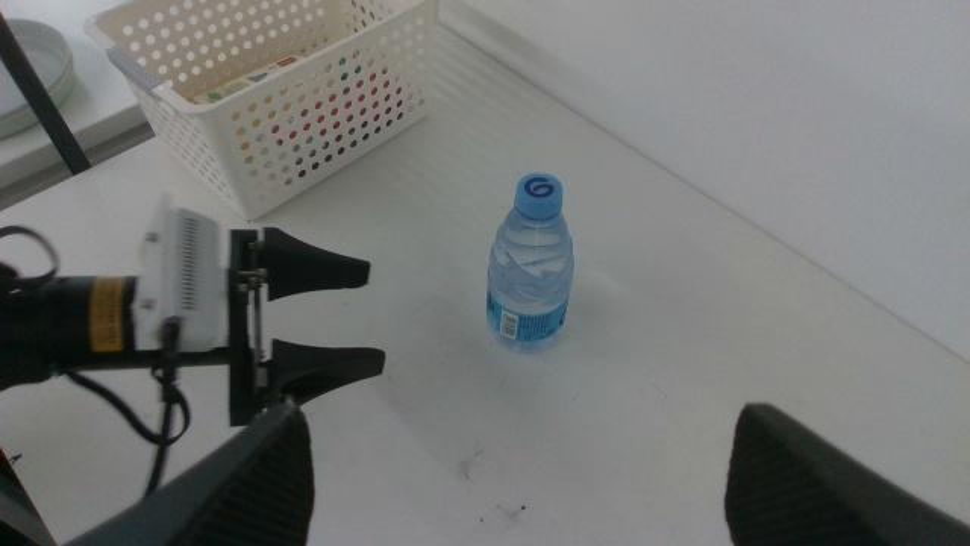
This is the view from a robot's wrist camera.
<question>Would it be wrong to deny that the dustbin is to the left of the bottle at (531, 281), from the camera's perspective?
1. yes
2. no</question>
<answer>1</answer>
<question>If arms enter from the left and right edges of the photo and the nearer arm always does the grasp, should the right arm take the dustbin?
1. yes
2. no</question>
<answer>2</answer>
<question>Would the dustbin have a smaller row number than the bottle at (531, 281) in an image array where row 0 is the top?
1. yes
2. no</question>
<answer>1</answer>
